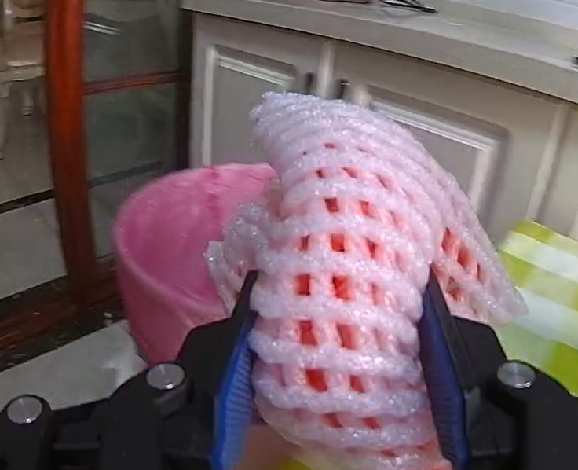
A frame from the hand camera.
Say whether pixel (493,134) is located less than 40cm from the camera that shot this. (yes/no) no
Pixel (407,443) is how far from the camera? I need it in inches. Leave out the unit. 4.0
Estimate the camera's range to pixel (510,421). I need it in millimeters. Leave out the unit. 70
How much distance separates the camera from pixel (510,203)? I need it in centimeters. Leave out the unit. 62.0
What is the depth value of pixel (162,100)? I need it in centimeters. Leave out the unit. 119.9
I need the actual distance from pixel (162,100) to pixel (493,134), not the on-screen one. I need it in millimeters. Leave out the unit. 878
